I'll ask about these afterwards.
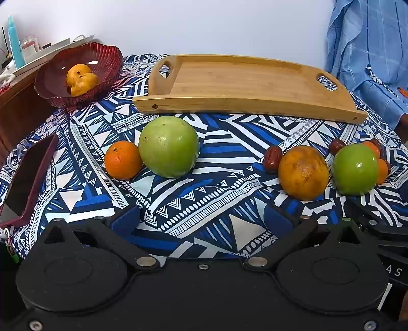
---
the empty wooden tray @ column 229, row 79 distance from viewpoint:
0.330 metres.
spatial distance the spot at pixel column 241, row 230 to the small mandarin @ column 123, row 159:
0.121 metres.
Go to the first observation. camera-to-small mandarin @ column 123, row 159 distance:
0.168 metres.
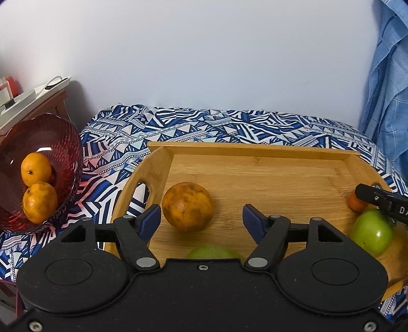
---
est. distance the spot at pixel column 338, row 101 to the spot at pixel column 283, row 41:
0.266 metres.
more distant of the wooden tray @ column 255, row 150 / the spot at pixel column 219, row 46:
The spot at pixel column 219, row 46.
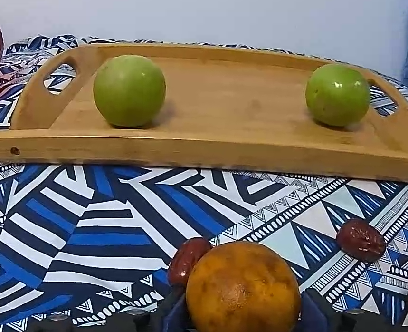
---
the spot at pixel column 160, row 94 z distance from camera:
0.272 metres.
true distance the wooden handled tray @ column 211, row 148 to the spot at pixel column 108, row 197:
0.076 metres.
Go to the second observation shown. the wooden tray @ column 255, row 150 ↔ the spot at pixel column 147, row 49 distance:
0.379 metres.
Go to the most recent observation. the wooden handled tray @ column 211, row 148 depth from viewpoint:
0.243 metres.
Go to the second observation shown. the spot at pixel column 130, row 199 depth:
0.197 metres.
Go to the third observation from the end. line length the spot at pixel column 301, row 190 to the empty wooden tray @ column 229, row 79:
0.258 metres.
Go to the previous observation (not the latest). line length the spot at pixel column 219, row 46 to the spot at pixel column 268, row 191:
0.371 metres.
